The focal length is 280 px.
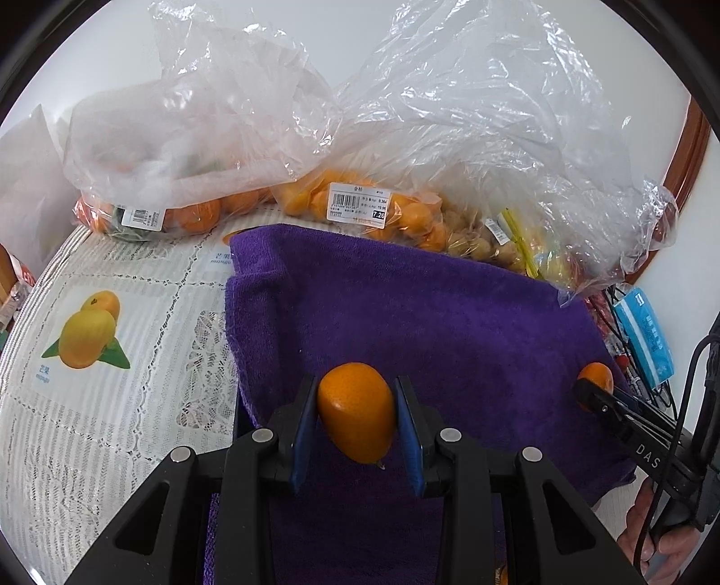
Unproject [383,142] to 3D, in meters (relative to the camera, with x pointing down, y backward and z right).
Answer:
(-0.127, -0.179, 0.021)

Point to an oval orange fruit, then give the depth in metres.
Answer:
[357, 412], 0.096 metres

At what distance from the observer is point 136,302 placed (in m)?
0.150

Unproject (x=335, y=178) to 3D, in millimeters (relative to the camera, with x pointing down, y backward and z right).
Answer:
(-119, -226, -18)

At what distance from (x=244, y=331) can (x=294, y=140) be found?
0.100 meters

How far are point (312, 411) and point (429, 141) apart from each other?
0.653 feet

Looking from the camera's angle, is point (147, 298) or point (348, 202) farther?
point (348, 202)

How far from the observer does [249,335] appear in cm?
11.7

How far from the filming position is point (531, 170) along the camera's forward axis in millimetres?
175

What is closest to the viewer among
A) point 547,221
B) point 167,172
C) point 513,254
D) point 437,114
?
point 437,114

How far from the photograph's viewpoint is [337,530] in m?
0.100

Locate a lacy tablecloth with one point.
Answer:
[113,360]

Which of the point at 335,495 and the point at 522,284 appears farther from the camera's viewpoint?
the point at 522,284

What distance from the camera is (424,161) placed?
195mm

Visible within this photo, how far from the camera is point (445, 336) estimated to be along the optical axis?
0.198m

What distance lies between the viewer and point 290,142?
123mm

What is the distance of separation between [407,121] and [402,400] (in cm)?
12.3

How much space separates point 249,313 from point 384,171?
6.51 inches

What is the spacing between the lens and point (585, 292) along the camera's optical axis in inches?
7.59
